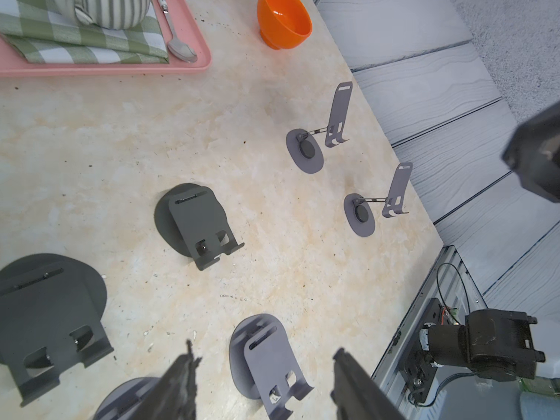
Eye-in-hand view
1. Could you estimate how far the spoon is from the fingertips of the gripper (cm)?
Something like 39.1 centimeters.
